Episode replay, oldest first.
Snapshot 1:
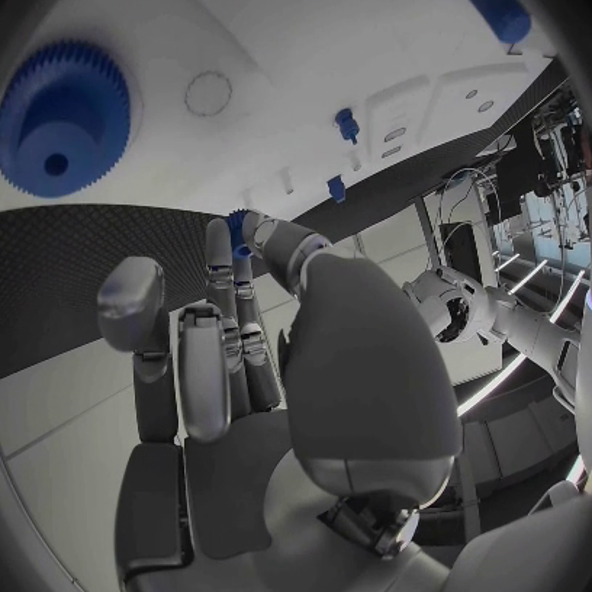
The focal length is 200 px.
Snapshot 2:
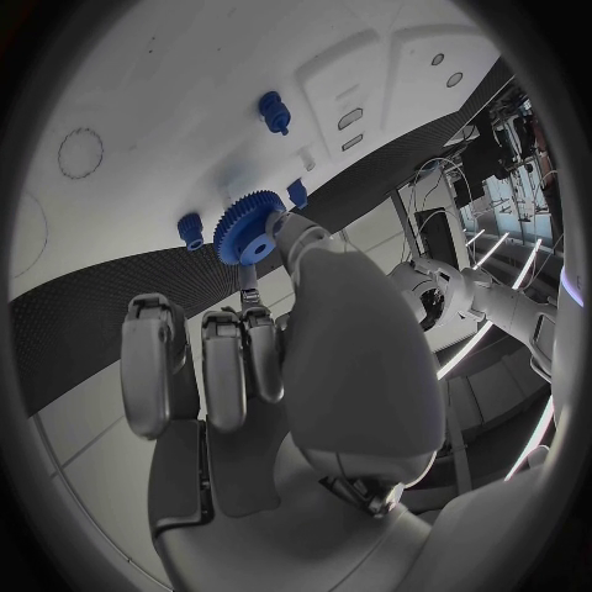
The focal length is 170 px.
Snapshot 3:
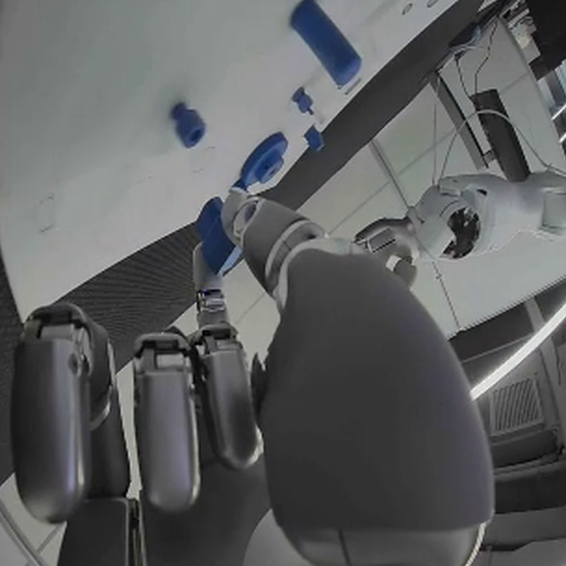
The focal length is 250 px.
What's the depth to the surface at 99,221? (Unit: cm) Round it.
13
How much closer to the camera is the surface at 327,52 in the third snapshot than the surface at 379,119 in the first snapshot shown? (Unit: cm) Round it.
4
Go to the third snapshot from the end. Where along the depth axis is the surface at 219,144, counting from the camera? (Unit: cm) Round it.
11
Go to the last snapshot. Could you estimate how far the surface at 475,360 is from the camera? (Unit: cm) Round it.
290
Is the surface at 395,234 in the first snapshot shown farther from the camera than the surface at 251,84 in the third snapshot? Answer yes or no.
yes
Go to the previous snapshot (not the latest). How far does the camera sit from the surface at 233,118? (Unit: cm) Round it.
7
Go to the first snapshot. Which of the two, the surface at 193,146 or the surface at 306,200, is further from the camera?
surface at 306,200
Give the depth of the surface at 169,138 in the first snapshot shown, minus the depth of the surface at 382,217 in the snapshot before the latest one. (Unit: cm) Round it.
-122
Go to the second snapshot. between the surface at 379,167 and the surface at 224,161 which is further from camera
surface at 379,167
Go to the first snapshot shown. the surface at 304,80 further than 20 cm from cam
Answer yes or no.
no
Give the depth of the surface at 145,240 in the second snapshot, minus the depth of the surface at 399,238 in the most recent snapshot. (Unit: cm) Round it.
-26
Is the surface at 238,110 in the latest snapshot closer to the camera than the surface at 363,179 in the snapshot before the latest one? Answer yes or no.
yes
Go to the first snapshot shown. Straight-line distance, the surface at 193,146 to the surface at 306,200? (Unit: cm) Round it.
22
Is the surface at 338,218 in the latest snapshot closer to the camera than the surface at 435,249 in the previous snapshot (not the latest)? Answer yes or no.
no
